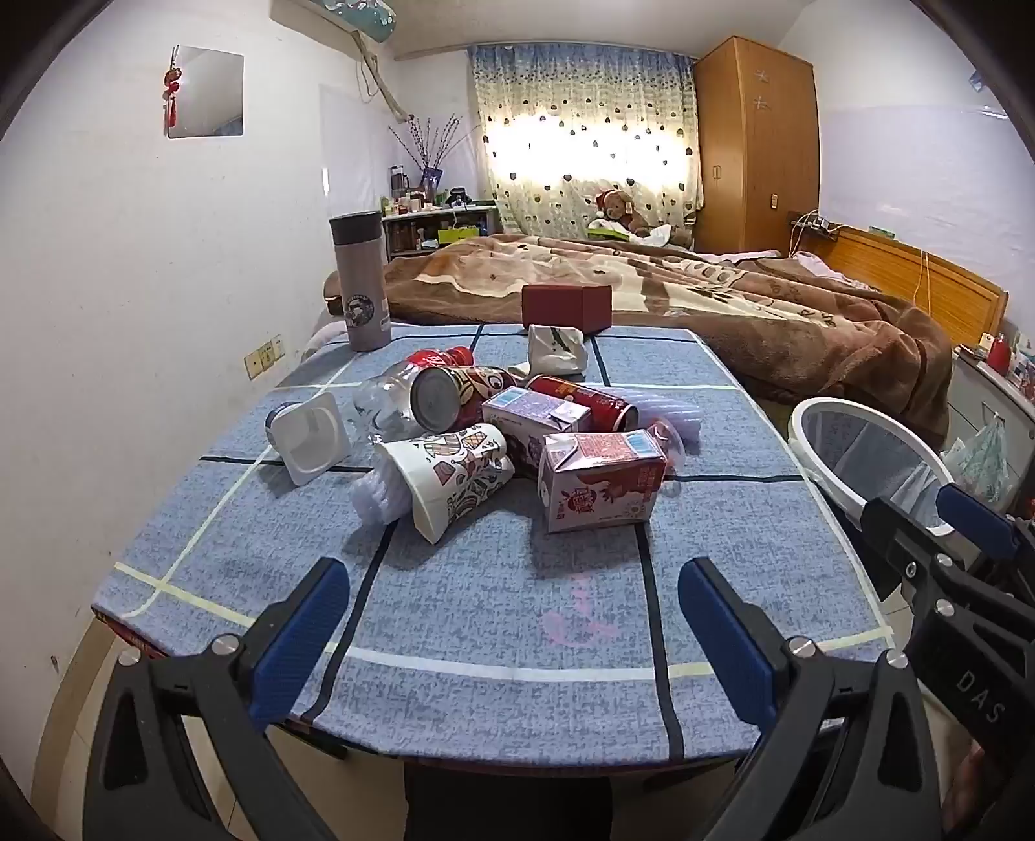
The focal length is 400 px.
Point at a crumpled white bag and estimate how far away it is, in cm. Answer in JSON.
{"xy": [557, 350], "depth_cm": 40.5}
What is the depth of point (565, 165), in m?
2.210
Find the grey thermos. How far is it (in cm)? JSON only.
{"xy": [359, 285], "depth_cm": 48.0}
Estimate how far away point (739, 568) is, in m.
0.208
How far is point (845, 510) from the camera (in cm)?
23.9
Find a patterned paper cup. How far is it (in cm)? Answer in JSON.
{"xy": [453, 476], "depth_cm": 23.6}
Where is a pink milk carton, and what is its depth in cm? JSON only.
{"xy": [602, 482], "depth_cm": 22.6}
